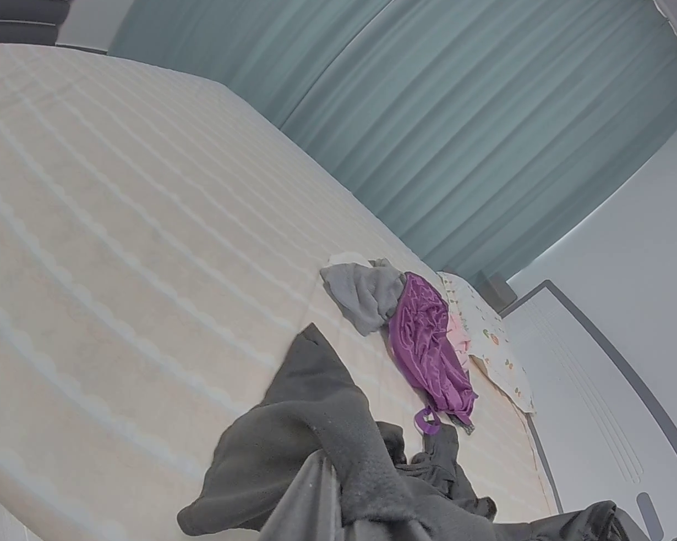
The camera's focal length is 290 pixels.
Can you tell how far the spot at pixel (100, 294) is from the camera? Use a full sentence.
Measured from the camera, the spot at pixel (100, 294) is 235 mm away.

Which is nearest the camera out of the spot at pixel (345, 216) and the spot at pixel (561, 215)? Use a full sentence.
Between the spot at pixel (345, 216) and the spot at pixel (561, 215), the one more in the foreground is the spot at pixel (345, 216).

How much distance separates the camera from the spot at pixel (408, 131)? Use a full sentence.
The spot at pixel (408, 131) is at a depth of 1527 mm.

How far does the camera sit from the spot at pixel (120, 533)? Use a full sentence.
The picture puts the spot at pixel (120, 533) at a depth of 116 mm.

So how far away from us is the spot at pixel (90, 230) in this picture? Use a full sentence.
Looking through the camera, the spot at pixel (90, 230) is about 271 mm away.

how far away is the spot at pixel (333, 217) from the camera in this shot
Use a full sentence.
Measured from the camera, the spot at pixel (333, 217) is 909 mm away.

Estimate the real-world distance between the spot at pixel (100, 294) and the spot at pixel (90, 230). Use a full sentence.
Going straight from the spot at pixel (100, 294) to the spot at pixel (90, 230) covers 95 mm.

